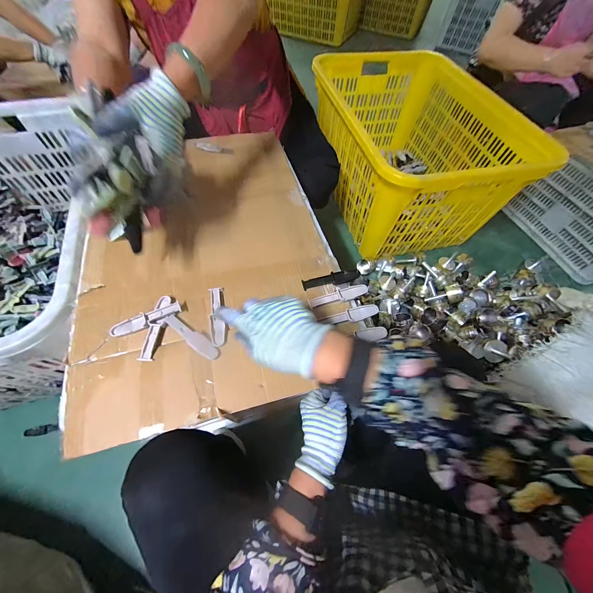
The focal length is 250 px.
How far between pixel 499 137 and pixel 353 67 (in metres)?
0.659

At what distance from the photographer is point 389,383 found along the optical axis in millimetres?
241

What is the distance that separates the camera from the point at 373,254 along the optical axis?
37.58 inches

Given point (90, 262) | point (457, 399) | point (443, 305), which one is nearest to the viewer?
point (457, 399)

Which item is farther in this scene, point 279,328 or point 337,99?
point 337,99

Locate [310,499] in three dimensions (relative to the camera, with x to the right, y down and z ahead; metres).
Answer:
(0.016, 0.238, 0.298)

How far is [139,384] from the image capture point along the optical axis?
350 mm

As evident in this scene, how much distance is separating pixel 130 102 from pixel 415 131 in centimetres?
141.7

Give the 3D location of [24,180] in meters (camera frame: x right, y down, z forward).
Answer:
(-0.946, -0.403, 0.881)

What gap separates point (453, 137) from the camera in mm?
1122

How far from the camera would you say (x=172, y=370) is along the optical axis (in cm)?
35.9

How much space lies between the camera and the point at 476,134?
1013 millimetres

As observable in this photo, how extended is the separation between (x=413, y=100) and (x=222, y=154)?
3.882ft

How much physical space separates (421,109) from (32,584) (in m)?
1.947

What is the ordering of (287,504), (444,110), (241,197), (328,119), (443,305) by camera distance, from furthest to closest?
(444,110)
(328,119)
(443,305)
(241,197)
(287,504)

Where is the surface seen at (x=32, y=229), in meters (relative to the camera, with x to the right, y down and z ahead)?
(-0.847, -0.216, 0.811)

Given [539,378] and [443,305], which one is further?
[443,305]

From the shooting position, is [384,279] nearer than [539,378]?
No

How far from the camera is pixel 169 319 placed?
0.396 metres

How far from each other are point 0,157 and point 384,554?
141.0 centimetres

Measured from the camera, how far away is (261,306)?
1.002 ft

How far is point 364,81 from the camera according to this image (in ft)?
3.829

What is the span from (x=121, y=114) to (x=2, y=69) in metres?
1.353
